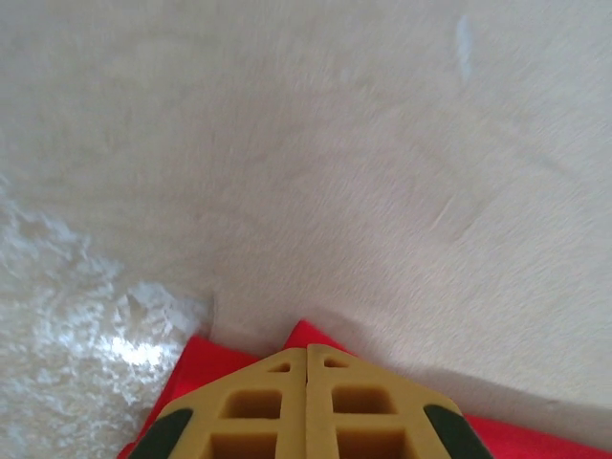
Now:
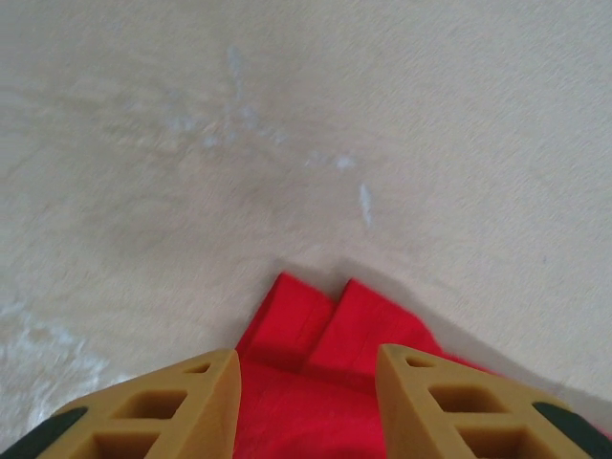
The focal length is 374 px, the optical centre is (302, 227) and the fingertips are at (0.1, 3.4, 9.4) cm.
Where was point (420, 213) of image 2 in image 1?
[539, 63]
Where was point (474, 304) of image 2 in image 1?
[595, 196]
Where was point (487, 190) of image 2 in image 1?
out of view
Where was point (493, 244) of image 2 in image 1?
out of view
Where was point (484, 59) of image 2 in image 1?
out of view
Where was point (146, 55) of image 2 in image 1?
out of view
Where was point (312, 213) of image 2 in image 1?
[390, 64]
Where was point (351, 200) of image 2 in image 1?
[445, 42]
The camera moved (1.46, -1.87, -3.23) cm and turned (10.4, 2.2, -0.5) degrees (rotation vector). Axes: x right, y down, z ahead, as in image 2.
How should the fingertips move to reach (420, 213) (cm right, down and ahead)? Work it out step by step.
In image 1: (539, 63)
Lens distortion: small
With the camera's turn undone = (539, 63) rotated by (-10.4, -2.2, 0.5) degrees = (507, 143)
Shift in x = 507 − 420 = 87 px
Pixels from centre = 507 − 302 = 205 px
Depth = (focal length × move right − pixels from centre × move ahead) ÷ shift = (374 × 1.46 − 205 × (-3.23)) ÷ 87 = (546.04 − (-662.15)) ÷ 87 = 1208.19 ÷ 87 = 13.9 cm
Right of the camera = (x − centre x) × depth ÷ focal length = (420 − 302) × 13.9 ÷ 374 = 4.4 cm
Down from the camera = (y − centre y) × depth ÷ focal length = (213 − 227) × 13.9 ÷ 374 = -0.5 cm
Offset = (right, down, depth) − fingertips = (4.4, -0.5, 13.9) − (0.1, 3.4, 9.4) = (4.3, -3.9, 4.5) cm
Between the fingers? no
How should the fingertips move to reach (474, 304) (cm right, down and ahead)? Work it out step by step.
In image 1: (595, 196)
Lens distortion: small
With the camera's turn undone = (595, 196) rotated by (-10.4, -2.2, 0.5) degrees = (573, 266)
Shift in x = 573 − 474 = 99 px
Pixels from centre = 573 − 302 = 271 px
Depth = (focal length × move right − pixels from centre × move ahead) ÷ shift = (374 × 1.46 − 271 × (-3.23)) ÷ 99 = (546.04 − (-875.33)) ÷ 99 = 1421.37 ÷ 99 = 14.4 cm
Right of the camera = (x − centre x) × depth ÷ focal length = (474 − 302) × 14.4 ÷ 374 = 6.6 cm
Down from the camera = (y − centre y) × depth ÷ focal length = (304 − 227) × 14.4 ÷ 374 = 3.0 cm
Offset = (right, down, depth) − fingertips = (6.6, 3.0, 14.4) − (0.1, 3.4, 9.4) = (6.5, -0.4, 5.0) cm
Between the fingers? no
